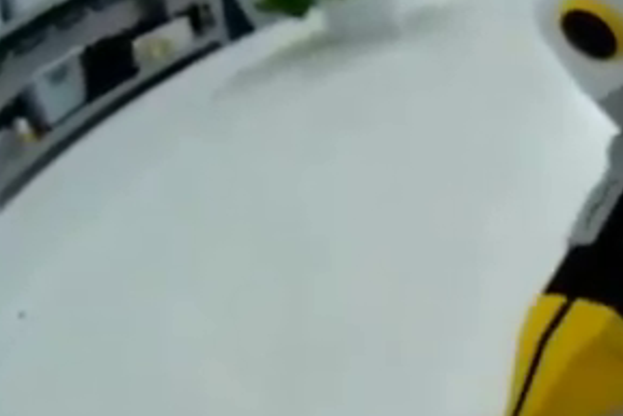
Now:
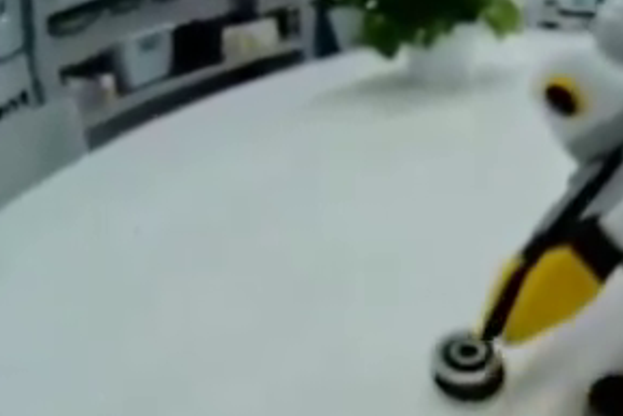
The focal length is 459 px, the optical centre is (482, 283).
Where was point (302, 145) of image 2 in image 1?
[204, 144]
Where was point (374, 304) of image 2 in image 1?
[311, 395]
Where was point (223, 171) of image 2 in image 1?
[114, 202]
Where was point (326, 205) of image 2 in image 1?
[229, 223]
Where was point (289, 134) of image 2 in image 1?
[191, 134]
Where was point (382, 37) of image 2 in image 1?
out of view
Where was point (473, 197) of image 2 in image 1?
[434, 166]
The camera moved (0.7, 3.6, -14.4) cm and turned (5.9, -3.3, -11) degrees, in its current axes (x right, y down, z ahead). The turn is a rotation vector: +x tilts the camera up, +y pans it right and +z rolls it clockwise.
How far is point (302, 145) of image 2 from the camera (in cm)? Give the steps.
Same point in image 1: (204, 144)
Lens distortion: too large to triangulate
Depth by eye ≈ 58.8 cm
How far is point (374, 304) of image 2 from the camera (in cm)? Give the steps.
Same point in image 1: (311, 395)
Lens distortion: too large to triangulate
Depth by eye ≈ 32.0 cm
